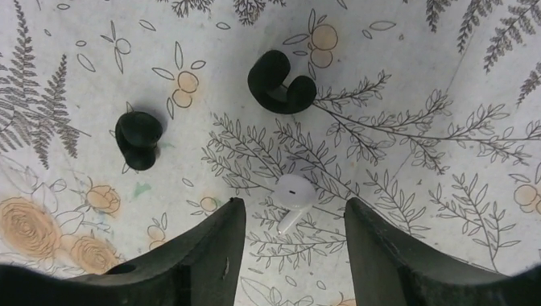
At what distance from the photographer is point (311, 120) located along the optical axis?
0.482 ft

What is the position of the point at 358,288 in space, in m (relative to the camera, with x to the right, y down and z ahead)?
(0.030, 0.046, 0.114)

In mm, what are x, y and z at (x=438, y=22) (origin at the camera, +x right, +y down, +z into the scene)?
(62, -48, 124)

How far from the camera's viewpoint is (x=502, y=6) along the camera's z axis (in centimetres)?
11.8

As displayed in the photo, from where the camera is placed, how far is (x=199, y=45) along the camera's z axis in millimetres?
147

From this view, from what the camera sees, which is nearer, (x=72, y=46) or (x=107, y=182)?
(x=72, y=46)

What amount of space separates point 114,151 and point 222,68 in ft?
0.231

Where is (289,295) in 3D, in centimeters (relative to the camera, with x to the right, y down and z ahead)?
(1.0, 7.4, 18.0)

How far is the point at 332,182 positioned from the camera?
0.504 ft

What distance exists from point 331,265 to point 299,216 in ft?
0.101

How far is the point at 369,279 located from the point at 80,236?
16.8cm

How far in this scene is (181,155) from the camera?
16.6cm

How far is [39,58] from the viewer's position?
16.6 cm

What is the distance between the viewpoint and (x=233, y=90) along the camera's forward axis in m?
0.150

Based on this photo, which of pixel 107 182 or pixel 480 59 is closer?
pixel 480 59

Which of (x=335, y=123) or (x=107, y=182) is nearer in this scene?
(x=335, y=123)

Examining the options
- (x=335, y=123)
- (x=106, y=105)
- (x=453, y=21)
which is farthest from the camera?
(x=106, y=105)

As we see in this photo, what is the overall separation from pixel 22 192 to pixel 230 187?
0.119 meters

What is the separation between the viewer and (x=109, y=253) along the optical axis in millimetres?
197

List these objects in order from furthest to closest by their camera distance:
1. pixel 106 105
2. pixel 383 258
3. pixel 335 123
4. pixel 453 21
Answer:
pixel 106 105, pixel 335 123, pixel 453 21, pixel 383 258

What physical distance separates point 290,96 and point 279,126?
19 mm

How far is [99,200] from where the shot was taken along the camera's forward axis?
18.6 cm

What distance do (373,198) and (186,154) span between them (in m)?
0.088
